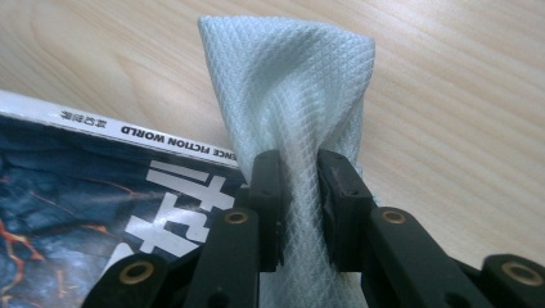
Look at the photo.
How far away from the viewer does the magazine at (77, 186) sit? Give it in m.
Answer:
Maybe 0.124 m.
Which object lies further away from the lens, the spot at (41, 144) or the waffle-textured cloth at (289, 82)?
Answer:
I'd go with the spot at (41, 144).
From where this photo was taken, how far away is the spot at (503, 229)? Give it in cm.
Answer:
The depth is 12.3 cm.
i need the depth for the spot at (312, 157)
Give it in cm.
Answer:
9.1 cm.
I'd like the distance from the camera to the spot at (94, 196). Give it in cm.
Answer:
That's 12.3 cm.
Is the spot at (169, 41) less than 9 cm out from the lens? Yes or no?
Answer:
no
